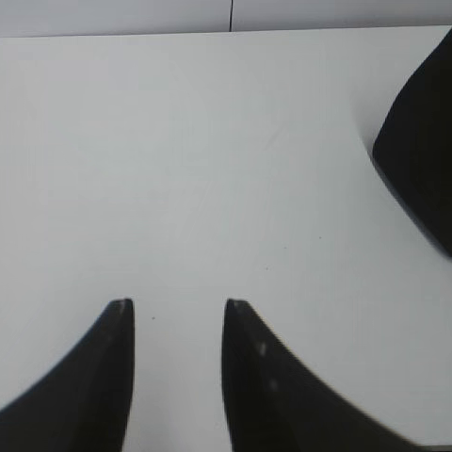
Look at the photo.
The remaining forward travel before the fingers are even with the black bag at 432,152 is 33 cm.
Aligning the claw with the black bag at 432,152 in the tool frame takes 24 cm right and 3 cm down.
